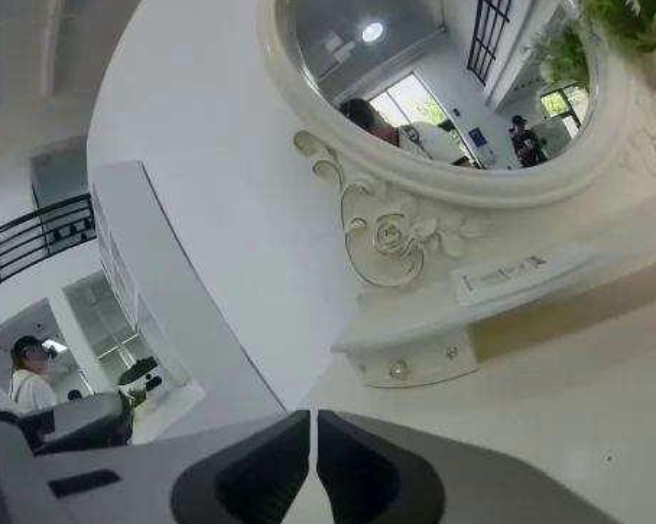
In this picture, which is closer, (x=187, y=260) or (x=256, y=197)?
(x=256, y=197)

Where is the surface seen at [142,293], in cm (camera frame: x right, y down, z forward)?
(-71.2, 9.6, 67.0)

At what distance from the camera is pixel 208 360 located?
2.476 ft

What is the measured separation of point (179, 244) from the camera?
869 mm

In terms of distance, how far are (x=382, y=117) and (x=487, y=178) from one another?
0.566 ft

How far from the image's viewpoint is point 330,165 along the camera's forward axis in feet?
1.14

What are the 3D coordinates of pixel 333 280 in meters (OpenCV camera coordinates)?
(0.012, 0.043, 0.507)

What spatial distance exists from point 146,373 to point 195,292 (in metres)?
1.40

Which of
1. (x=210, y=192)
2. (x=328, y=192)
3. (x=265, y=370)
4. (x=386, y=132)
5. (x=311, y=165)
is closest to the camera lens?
(x=386, y=132)

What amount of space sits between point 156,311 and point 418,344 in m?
0.90

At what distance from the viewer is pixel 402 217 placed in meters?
0.32

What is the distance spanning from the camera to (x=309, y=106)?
1.054 ft

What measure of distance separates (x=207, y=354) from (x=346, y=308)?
64.8 cm

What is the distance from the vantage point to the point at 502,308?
7.04 inches

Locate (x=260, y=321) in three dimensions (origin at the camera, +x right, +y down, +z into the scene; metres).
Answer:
(-0.237, 0.205, 0.722)

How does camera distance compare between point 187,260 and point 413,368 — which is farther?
point 187,260

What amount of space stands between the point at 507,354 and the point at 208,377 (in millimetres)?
938

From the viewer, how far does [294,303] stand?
0.60 m

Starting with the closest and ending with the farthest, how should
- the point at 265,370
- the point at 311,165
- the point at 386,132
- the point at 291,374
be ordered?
the point at 386,132, the point at 311,165, the point at 291,374, the point at 265,370

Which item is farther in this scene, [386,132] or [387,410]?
[386,132]

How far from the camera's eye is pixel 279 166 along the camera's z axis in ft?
1.58

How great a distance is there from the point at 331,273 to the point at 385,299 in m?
0.17

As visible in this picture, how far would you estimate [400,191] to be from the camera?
1.012 ft
